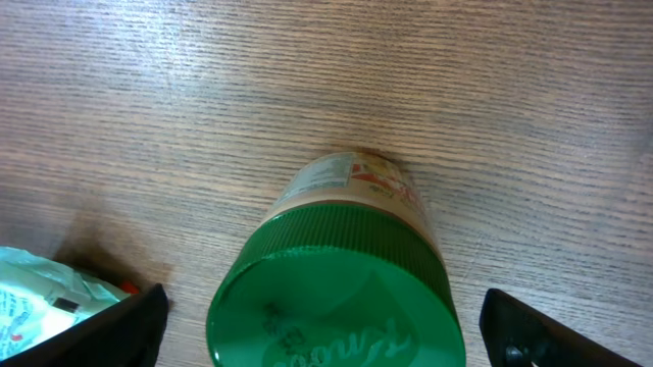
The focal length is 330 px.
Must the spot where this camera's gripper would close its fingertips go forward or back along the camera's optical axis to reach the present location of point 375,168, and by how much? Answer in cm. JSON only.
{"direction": "forward", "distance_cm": 2.6}

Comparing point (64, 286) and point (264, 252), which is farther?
point (64, 286)

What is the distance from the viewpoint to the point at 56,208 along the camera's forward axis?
0.615 feet

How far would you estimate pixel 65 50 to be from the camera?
15.5cm

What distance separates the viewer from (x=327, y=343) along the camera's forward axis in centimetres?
7.3

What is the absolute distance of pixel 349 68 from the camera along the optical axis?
0.454 ft

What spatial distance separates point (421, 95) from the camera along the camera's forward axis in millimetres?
138

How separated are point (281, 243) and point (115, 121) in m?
0.137

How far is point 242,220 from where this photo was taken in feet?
0.561

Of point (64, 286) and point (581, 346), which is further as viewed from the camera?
point (64, 286)

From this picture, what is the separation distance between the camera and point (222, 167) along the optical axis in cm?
16.2

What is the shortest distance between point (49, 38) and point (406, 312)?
194 mm

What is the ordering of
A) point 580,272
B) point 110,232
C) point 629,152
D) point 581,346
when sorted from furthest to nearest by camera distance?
point 110,232 > point 580,272 > point 629,152 > point 581,346

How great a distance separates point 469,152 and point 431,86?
0.033m

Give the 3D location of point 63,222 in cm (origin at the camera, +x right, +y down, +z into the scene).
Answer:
(-15.1, 2.3, 19.0)

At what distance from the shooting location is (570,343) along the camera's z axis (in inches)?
2.48

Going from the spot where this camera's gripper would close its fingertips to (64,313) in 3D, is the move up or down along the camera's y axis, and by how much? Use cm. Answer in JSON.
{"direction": "down", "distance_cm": 3.1}

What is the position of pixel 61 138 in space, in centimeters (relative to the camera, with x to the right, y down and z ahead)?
(-13.7, -2.3, 17.1)

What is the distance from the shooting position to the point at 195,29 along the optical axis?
142mm

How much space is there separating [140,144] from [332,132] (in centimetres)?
9.7

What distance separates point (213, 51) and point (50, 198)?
0.132 meters

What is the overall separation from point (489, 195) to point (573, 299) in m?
0.070

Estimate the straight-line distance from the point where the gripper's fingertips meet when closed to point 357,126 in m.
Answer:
0.080

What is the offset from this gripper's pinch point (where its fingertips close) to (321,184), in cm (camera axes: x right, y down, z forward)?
(0.0, -3.4, 0.8)

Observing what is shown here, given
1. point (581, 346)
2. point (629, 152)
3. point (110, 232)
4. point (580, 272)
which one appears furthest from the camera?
point (110, 232)

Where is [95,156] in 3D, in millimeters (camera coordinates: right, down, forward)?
(-119, -14, 172)

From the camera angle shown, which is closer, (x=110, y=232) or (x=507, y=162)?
(x=507, y=162)
